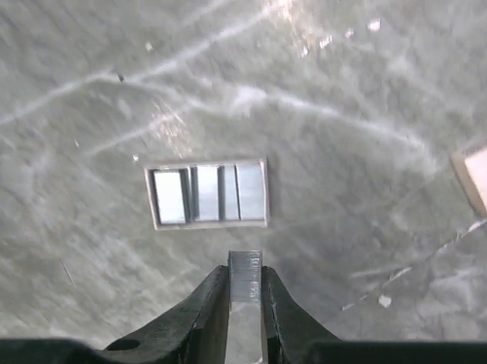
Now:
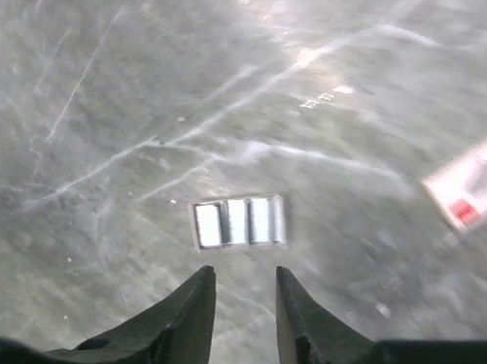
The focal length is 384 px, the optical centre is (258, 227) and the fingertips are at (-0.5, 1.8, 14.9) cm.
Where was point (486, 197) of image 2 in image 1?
out of view
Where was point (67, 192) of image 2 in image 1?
out of view
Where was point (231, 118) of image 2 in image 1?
[219, 52]
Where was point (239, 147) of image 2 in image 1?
[227, 92]
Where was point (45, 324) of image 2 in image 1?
out of view
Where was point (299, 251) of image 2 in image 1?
[296, 231]
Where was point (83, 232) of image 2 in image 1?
[12, 190]
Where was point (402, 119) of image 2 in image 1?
[441, 73]
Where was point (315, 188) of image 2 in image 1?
[321, 154]
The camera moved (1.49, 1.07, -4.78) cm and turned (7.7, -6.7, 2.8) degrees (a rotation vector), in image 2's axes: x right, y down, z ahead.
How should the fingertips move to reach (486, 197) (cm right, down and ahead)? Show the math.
In image 1: out of view, so can't triangulate
Depth ≈ 18.8 cm
Right of the camera = (x - centre x) * depth / focal length = (486 - 258) * 18.8 / 384 = 11.2 cm
Down from the camera = (y - centre y) * depth / focal length = (197 - 227) * 18.8 / 384 = -1.5 cm
Offset = (right, down, depth) - fingertips = (11.2, -1.5, 18.8) - (-0.5, 1.8, 14.9) = (11.7, -3.3, 3.9) cm
Between the fingers? no
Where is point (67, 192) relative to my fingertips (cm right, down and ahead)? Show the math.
In image 1: out of view, so can't triangulate
Depth ≈ 25.2 cm
Right of the camera = (x - centre x) * depth / focal length = (67 - 258) * 25.2 / 384 = -12.5 cm
Down from the camera = (y - centre y) * depth / focal length = (192 - 227) * 25.2 / 384 = -2.3 cm
Offset = (right, down, depth) - fingertips = (-12.5, -2.3, 25.2) - (-0.5, 1.8, 14.9) = (-12.0, -4.1, 10.3) cm
Between the fingers? no
